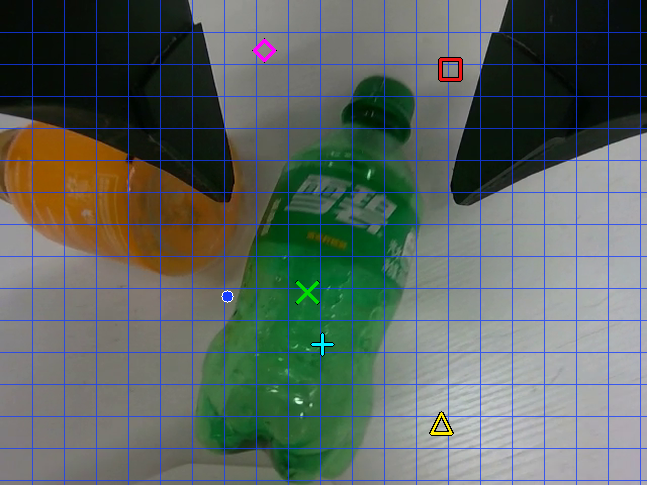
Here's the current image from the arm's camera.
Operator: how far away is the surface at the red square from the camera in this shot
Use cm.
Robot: ~20.7 centimetres
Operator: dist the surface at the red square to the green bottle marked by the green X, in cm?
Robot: ~15.0 centimetres
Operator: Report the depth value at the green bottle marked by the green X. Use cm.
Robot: ~12.6 centimetres
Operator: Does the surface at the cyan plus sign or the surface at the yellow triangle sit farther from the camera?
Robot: the surface at the yellow triangle
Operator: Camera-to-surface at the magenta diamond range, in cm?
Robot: ~22.2 centimetres
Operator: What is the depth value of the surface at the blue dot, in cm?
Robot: ~19.0 centimetres
